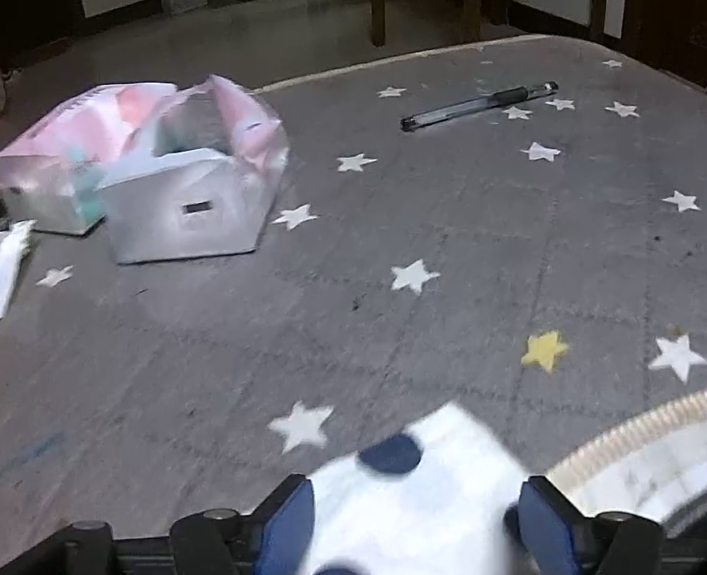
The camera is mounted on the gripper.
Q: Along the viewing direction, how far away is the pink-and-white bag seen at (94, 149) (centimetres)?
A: 36.3cm
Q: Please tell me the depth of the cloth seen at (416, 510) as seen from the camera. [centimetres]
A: 16.8cm
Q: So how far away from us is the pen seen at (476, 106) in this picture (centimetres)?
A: 44.9cm
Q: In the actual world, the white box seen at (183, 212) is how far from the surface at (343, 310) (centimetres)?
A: 10.6cm
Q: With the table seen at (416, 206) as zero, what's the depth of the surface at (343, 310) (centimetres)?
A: -6.5cm
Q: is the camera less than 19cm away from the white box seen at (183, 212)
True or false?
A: false
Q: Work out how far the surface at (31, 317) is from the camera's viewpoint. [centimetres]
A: 31.0cm
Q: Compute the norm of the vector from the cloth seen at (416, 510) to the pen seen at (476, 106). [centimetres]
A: 35.9cm
